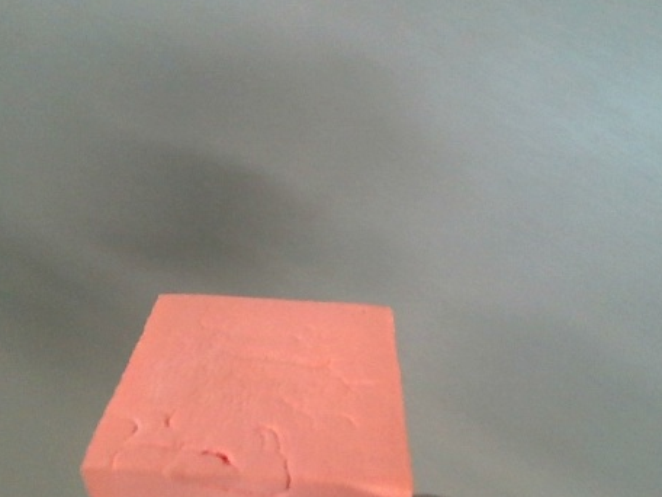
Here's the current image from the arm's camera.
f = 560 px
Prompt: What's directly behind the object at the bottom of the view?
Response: A plain, blurry grey surface is behind the salmon-pink block.

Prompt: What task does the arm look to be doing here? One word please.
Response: Unclear

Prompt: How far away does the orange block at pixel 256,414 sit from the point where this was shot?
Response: about 118 mm

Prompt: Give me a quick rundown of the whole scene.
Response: A salmon-pink block with a cracked, dented top face sits at the bottom of the frame, cut off by the lower edge. Behind it is a plain grey-green surface with soft, blurry shadows and a lighter area toward the right.

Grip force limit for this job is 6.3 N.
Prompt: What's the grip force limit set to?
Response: The grip force limit is 6.3 N.

